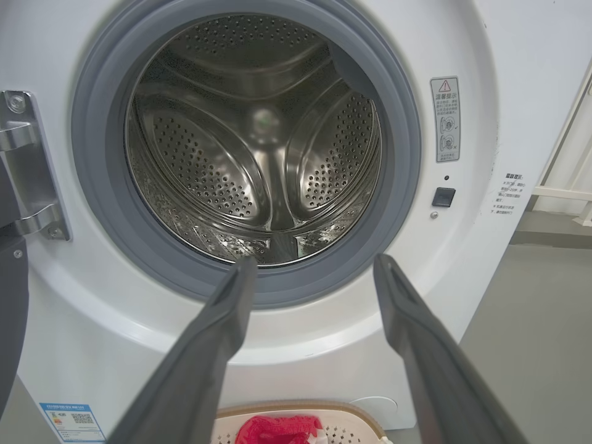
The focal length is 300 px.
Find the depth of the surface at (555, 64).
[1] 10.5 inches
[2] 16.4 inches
[1]
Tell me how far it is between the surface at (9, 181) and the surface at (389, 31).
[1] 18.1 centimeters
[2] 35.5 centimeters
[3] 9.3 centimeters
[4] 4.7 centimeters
[2]
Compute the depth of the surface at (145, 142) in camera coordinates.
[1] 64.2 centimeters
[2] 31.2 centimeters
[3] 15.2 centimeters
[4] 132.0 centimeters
[1]
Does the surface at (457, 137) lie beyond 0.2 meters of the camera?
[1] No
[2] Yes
[2]
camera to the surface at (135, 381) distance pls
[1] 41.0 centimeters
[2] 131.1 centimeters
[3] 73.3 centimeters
[1]
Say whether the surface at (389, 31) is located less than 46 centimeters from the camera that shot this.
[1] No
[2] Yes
[2]
